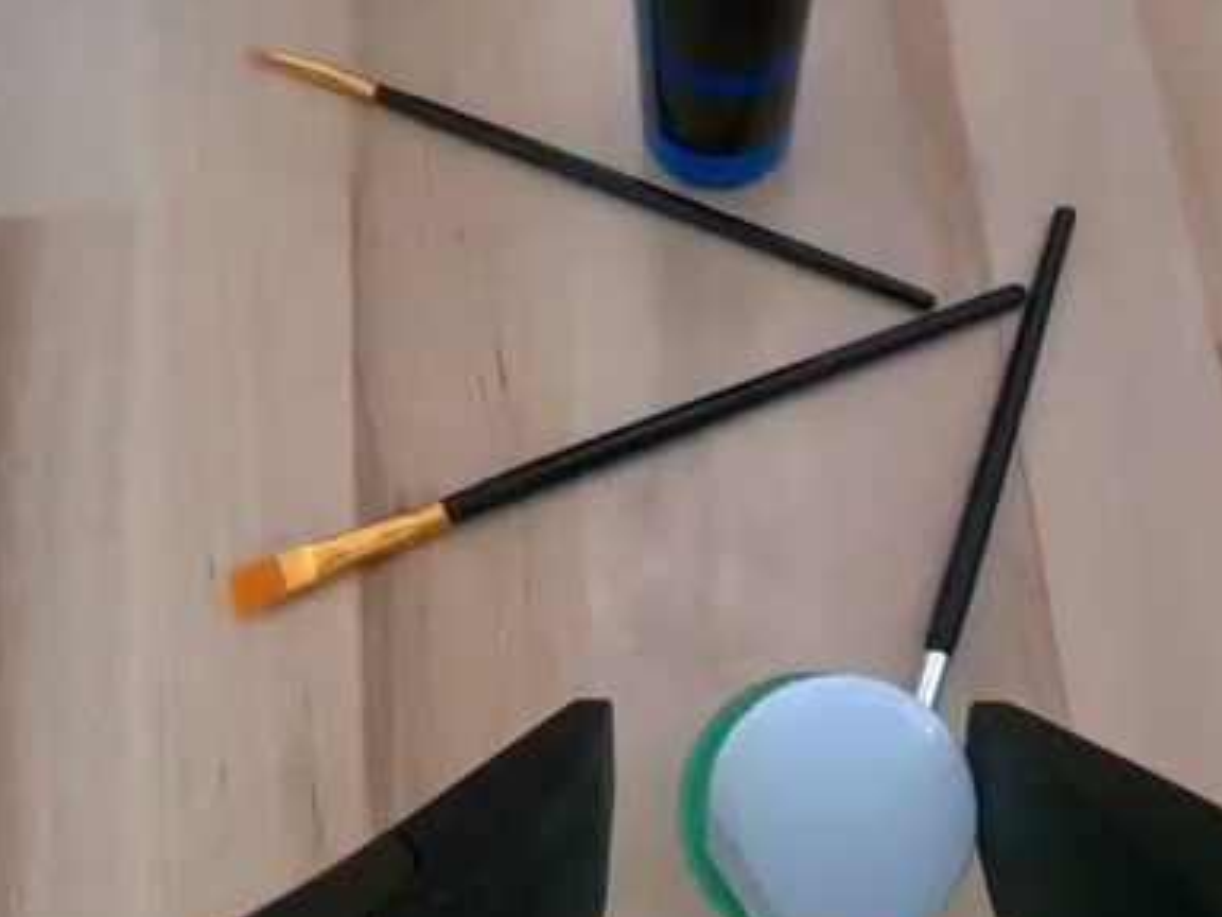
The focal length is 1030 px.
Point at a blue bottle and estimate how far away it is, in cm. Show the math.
Pixel: (727, 71)
Opposite edges: (644, 92), (797, 92)
Size in pixels = 797 - 644 = 153 px
True size ≈ 3.0 cm
Distance from the camera = focal length · true size / size in pixels = 1030 · 3.0 / 153 = 20.2 cm
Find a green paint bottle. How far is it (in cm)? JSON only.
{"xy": [838, 813], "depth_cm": 9.6}
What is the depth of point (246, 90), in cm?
22.7
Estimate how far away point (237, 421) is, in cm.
20.9
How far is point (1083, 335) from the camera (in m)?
0.217
